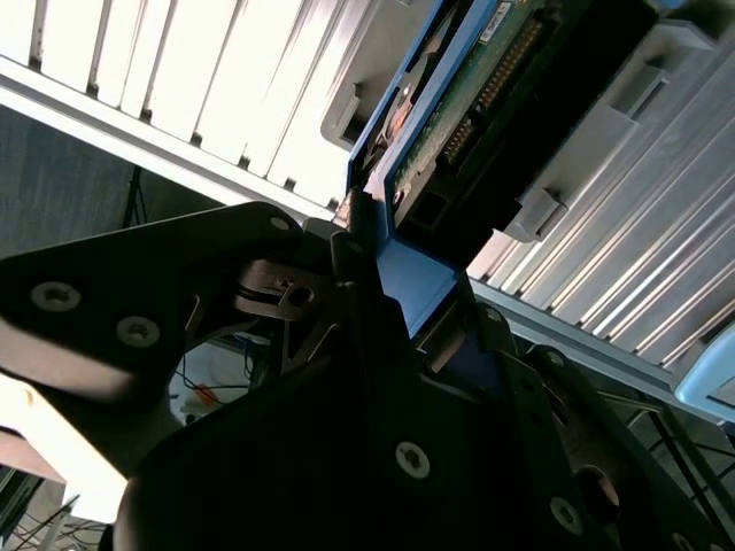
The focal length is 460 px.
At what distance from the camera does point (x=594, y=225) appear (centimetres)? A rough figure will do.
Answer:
40 centimetres
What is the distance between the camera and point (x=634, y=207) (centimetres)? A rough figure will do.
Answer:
39 centimetres
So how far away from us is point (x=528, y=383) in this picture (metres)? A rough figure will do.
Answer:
0.09 metres
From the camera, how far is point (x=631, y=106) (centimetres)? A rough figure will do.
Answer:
32 centimetres
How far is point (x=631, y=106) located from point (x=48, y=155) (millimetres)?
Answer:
1295 millimetres
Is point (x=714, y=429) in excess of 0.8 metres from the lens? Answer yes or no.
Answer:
Yes
